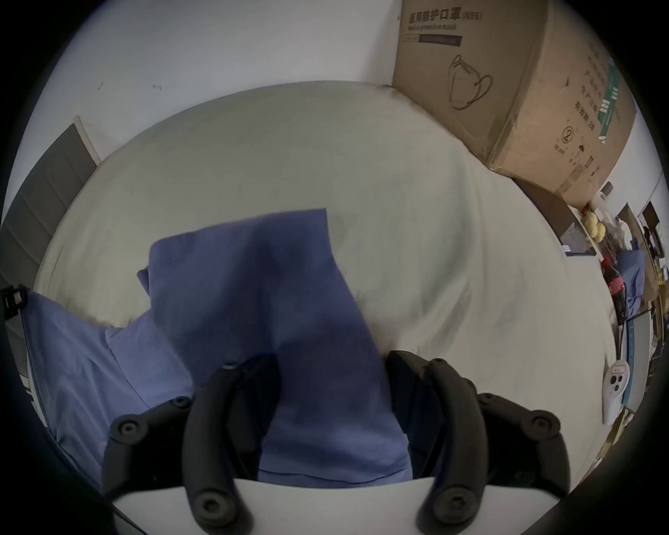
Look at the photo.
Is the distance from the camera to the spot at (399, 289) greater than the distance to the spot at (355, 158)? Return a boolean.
false
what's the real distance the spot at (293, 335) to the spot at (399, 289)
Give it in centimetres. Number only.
7.5
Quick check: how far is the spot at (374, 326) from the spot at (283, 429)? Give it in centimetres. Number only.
8.6
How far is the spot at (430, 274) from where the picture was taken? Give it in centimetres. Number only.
13.0
